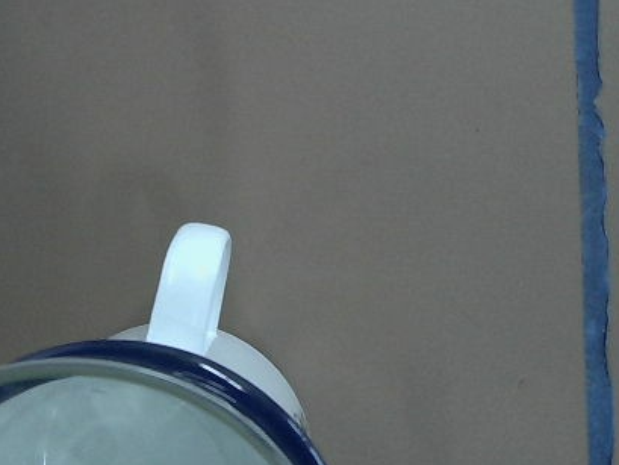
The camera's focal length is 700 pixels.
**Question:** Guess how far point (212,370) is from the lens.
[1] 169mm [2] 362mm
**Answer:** 1

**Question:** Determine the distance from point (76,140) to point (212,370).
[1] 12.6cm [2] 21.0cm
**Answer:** 1

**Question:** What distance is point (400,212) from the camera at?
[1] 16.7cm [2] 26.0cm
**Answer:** 2

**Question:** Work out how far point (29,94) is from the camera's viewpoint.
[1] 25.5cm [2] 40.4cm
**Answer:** 1

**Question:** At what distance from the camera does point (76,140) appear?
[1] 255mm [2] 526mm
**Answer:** 1

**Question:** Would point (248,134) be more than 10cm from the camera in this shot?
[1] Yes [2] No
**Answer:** 1

